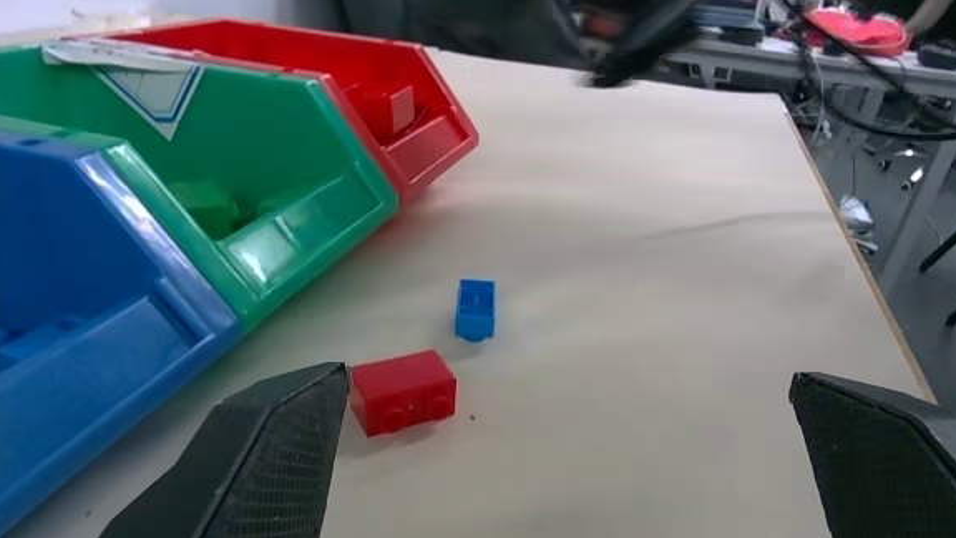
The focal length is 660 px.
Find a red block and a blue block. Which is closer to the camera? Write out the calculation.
Red block: at (399, 394), depth ≈ 21.1 cm
Blue block: at (477, 308), depth ≈ 26.4 cm
Compare the depths: 21.1 < 26.4
Closer: red block
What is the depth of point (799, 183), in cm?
46.4
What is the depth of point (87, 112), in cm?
31.4
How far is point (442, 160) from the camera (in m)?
0.362
